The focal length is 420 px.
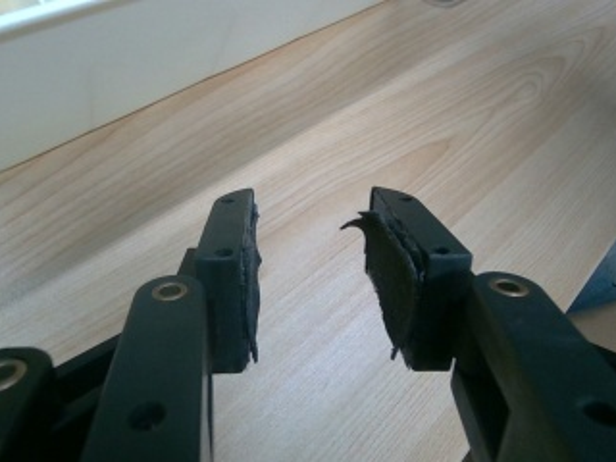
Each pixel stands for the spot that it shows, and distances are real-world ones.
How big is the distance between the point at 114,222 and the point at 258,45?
10.4 centimetres

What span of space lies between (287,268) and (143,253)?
6.1 centimetres

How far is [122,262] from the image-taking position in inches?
6.16

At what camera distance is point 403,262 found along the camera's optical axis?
3.46 inches

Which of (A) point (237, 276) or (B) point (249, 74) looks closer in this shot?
(A) point (237, 276)

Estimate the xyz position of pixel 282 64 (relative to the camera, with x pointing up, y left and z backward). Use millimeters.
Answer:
(86, 14, -215)

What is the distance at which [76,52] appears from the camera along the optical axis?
11.2cm

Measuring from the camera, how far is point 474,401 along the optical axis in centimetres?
7.4

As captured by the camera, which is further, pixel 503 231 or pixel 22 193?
pixel 503 231

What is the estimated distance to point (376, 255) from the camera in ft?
0.34

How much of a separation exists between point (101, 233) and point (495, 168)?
22.4cm

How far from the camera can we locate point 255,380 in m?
0.17

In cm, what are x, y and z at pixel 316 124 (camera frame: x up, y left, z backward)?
(5.4, -0.4, -21.3)

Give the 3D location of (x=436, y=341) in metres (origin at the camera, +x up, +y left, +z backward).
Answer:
(-0.022, -0.026, -0.086)

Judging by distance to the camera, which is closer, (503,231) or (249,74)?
(249,74)

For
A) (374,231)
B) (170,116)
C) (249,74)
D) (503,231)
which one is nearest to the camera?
(374,231)

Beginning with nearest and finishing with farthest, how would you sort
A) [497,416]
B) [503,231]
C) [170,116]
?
[497,416] < [170,116] < [503,231]

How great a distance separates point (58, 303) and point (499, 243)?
223 mm

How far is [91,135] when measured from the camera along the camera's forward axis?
0.17 m

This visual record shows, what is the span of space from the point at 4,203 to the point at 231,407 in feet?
0.37

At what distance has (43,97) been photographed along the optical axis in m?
0.12

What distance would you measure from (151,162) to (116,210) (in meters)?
0.03

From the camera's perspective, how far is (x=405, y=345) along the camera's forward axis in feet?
0.29
